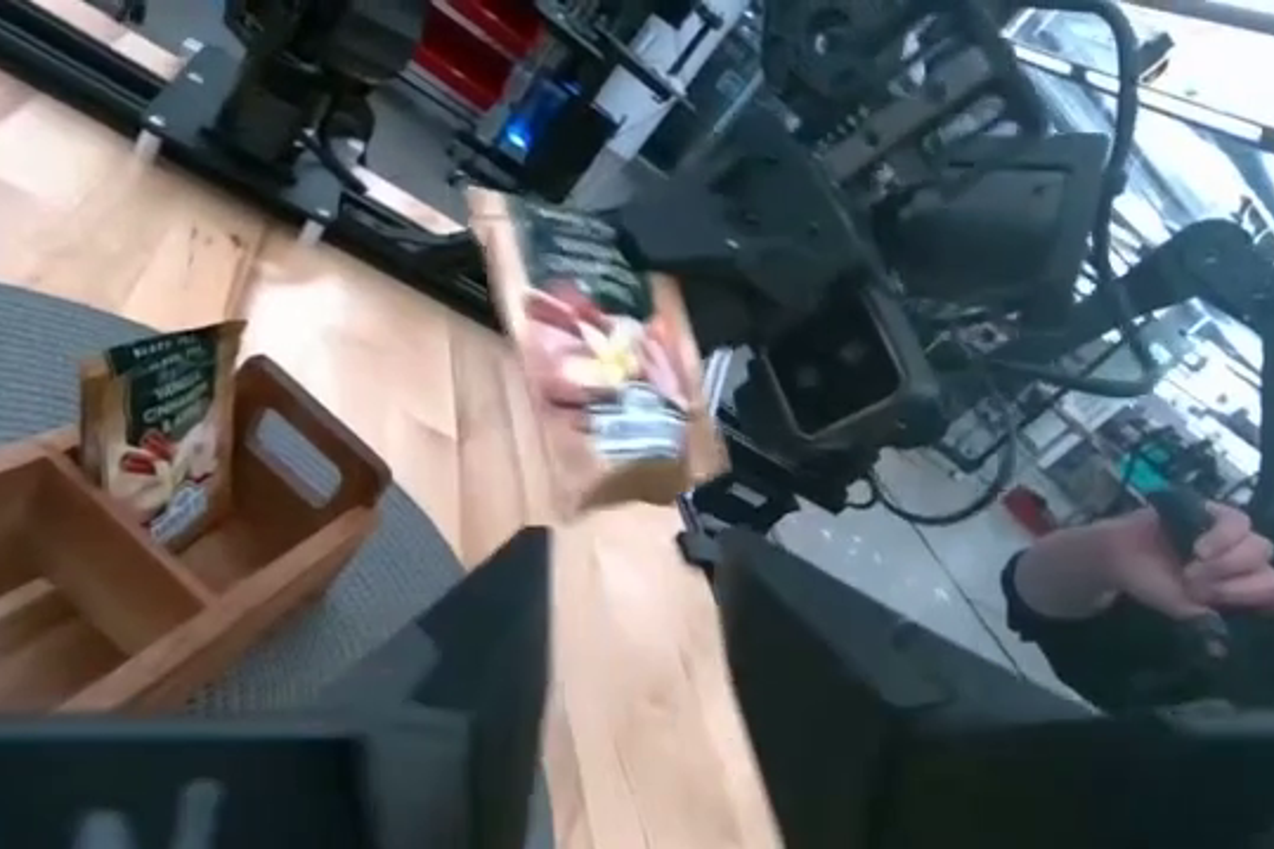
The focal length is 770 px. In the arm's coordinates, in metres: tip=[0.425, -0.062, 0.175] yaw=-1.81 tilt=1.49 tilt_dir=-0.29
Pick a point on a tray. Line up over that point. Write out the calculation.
Tray: pixel (3, 601)
Spot straight below the gripper: below the picture
Gap right in the picture ≈ -0.099 m
Gap up in the picture ≈ 0.084 m
Picture right, in the arm's axes = (cos(yaw), sin(yaw)) = (cos(-1.81), sin(-1.81)) = (-0.237, -0.972)
Picture up, in the arm's axes = (-sin(yaw), cos(yaw)) = (0.972, -0.237)
Move = gap right × picture right + gap up × picture up = -0.099 × (-0.237, -0.972) + 0.084 × (0.972, -0.237) = (0.105, 0.076) m
Goal = tip + move = (0.425, -0.062) + (0.105, 0.076) = (0.530, 0.014) m
Distance to move = √(0.105² + 0.076²) = 0.130 m
Already lined up (within 0.02 m)? 0.130 ≥ 0.02, so no
